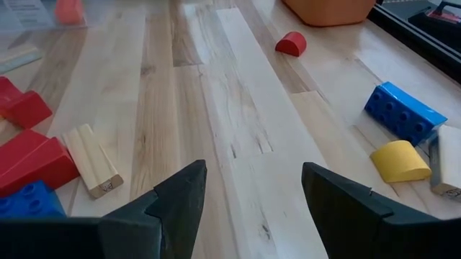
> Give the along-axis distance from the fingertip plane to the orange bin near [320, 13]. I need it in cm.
32.6 cm.
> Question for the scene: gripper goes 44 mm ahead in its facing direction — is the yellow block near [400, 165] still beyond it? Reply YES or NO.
YES.
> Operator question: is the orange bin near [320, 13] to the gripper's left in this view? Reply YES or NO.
NO.
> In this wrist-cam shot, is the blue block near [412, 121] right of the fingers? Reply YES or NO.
YES.
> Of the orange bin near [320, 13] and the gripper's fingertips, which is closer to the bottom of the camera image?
The gripper's fingertips.
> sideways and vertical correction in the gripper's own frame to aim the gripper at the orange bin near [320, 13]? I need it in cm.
13.0 cm to the right; 10.2 cm up.
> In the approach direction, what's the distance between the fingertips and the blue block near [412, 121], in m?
0.115 m.
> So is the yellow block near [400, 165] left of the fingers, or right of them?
Right.
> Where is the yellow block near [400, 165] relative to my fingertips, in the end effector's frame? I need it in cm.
13.0 cm to the right; 4.1 cm down; 7.8 cm forward.
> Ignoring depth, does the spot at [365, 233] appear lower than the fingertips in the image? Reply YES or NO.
YES.
